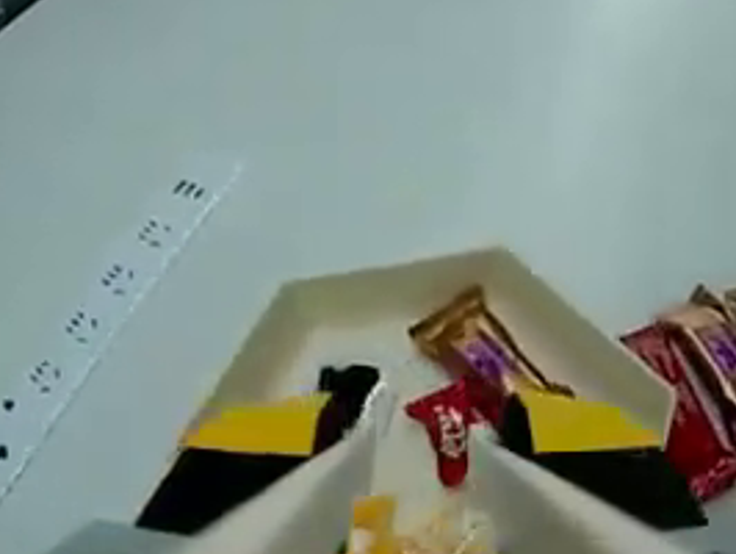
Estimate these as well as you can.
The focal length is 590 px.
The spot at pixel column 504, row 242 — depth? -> Roughly 32.2 cm
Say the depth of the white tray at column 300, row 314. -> Roughly 30.0 cm
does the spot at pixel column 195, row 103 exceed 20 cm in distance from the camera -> Yep
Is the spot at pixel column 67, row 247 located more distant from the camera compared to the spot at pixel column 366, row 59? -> Nope
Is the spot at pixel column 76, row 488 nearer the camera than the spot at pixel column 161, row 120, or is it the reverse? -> The spot at pixel column 76, row 488
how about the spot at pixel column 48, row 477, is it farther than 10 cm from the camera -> Yep
